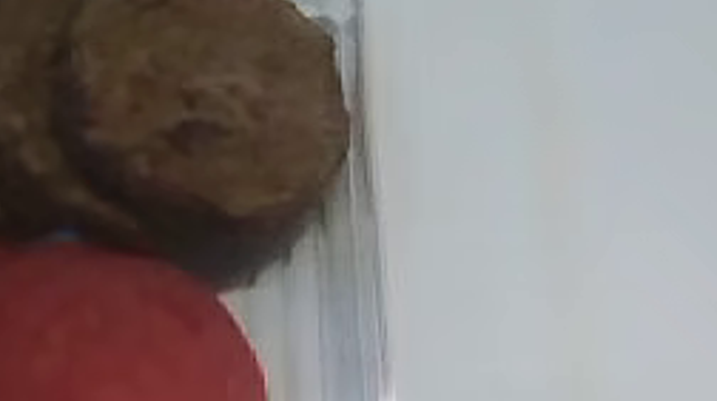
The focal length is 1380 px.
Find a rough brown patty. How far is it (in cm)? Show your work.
Pixel: (200, 100)
Edge pixels: (73, 37), (338, 169)
Size in the image = √((338 − 73)² + (169 − 37)²) = 296 px
Real size ≈ 8.5 cm
Distance = focal length × real size / size in the image = 1380 × 8.5 / 296 = 39.6 cm
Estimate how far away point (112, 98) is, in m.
0.380
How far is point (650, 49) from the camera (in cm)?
43.8
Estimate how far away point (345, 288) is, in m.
0.414
